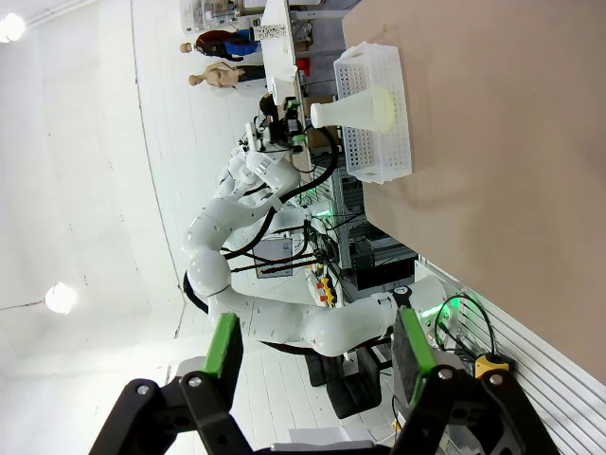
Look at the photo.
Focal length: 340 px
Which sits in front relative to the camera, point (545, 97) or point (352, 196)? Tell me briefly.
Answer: Should be point (545, 97).
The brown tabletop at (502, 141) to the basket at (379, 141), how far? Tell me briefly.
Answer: 270 mm
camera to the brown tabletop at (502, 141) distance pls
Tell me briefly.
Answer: 406 mm.
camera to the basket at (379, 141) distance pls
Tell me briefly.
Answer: Approximately 638 mm.
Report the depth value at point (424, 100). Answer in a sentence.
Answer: The depth is 572 mm.
